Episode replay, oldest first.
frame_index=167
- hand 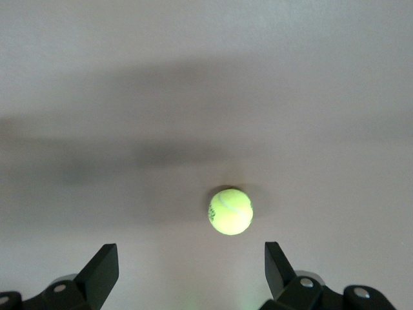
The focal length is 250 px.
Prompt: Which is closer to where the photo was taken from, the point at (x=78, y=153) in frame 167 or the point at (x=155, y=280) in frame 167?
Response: The point at (x=78, y=153) in frame 167

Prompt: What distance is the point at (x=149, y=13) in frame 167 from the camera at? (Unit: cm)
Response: Around 29.9 centimeters

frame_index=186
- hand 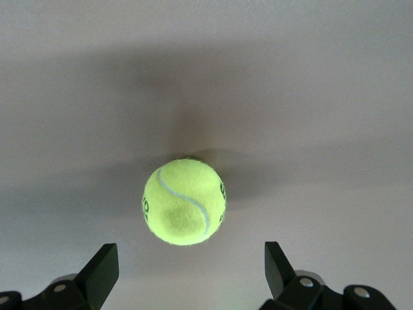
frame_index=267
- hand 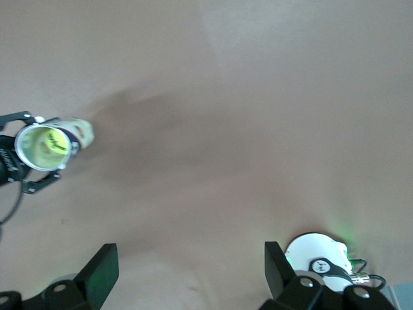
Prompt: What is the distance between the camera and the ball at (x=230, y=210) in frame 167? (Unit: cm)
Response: Around 35.0 centimeters

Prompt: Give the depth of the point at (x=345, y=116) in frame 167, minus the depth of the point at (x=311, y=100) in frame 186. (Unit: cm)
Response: 14.3 centimeters

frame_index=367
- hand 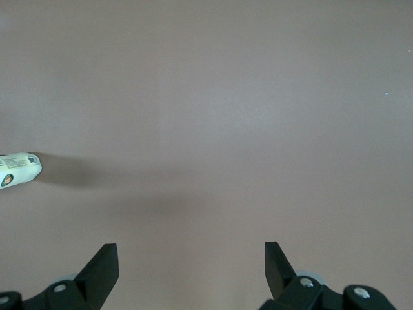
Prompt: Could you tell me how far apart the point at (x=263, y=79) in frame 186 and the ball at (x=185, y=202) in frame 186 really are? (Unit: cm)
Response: Around 10.6 centimeters

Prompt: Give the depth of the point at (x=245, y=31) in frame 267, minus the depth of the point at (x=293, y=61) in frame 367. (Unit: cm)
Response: -8.4 centimeters

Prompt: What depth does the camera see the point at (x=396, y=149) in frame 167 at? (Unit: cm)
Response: Around 34.7 centimeters

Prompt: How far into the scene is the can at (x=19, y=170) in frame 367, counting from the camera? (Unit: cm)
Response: Around 53.1 centimeters

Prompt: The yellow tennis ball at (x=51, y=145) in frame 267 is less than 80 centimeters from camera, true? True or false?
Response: True

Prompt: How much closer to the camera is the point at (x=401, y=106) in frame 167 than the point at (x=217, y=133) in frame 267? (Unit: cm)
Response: 29.5 centimeters

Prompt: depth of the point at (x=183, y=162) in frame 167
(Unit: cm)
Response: Around 38.2 centimeters

